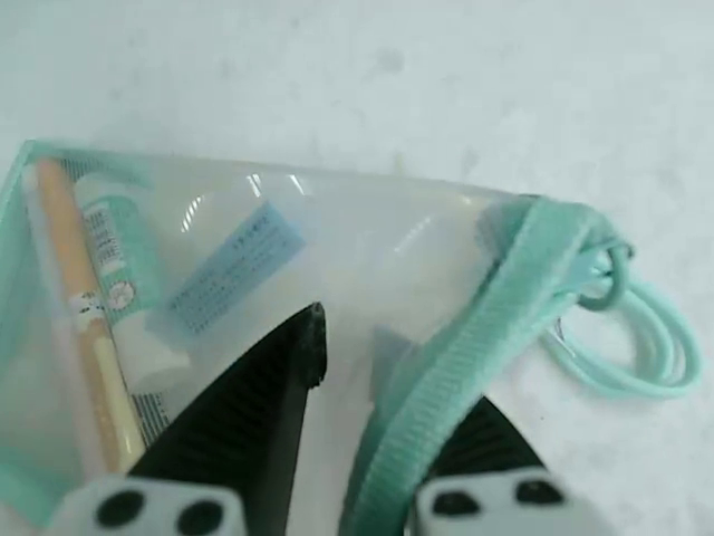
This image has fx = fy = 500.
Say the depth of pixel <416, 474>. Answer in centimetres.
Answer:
approx. 8.3 cm
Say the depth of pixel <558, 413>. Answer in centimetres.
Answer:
approx. 17.2 cm
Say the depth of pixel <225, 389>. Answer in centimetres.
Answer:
approx. 10.1 cm
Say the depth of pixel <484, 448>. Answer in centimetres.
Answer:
approx. 8.5 cm
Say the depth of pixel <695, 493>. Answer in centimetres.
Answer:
approx. 16.6 cm
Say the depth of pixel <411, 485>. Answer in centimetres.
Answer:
approx. 8.2 cm
